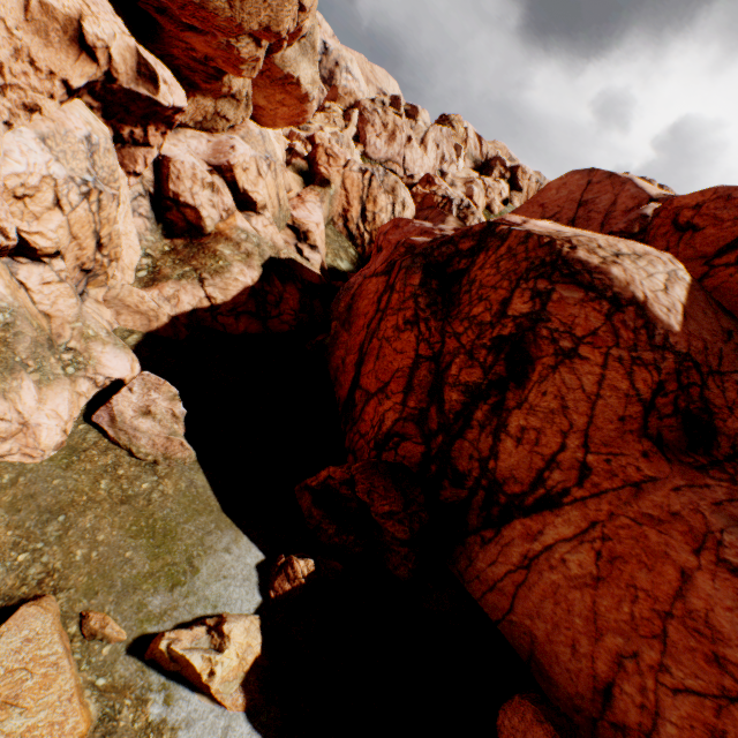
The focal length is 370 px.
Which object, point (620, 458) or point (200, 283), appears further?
point (200, 283)

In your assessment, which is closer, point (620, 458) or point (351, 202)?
point (620, 458)

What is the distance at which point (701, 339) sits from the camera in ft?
35.7

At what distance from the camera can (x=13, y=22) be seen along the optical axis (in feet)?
29.0

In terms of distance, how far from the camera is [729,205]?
1719 cm

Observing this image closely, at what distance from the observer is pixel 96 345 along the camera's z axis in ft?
42.8

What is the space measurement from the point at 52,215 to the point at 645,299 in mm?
17988

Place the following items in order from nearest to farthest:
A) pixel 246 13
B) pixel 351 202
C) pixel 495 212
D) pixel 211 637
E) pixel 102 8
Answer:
pixel 211 637, pixel 102 8, pixel 246 13, pixel 351 202, pixel 495 212

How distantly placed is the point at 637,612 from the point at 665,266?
35.3 feet

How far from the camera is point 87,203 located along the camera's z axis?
39.1ft

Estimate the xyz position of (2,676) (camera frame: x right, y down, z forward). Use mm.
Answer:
(-6600, 5540, 6652)

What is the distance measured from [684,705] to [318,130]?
52559 millimetres

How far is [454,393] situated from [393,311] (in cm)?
475

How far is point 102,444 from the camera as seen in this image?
11711 millimetres

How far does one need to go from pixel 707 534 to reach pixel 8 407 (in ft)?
62.7

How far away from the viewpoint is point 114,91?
12922 millimetres

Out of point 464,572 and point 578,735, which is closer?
point 578,735

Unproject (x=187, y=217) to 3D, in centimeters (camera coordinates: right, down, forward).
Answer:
(-996, -832, 2023)

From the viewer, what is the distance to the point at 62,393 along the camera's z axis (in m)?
11.5

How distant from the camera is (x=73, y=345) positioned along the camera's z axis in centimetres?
1241

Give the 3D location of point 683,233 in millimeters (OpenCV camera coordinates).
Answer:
(15820, -6822, 18578)

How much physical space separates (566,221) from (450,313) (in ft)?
93.7

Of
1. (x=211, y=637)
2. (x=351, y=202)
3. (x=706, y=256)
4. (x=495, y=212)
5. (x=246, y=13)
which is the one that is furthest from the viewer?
(x=495, y=212)
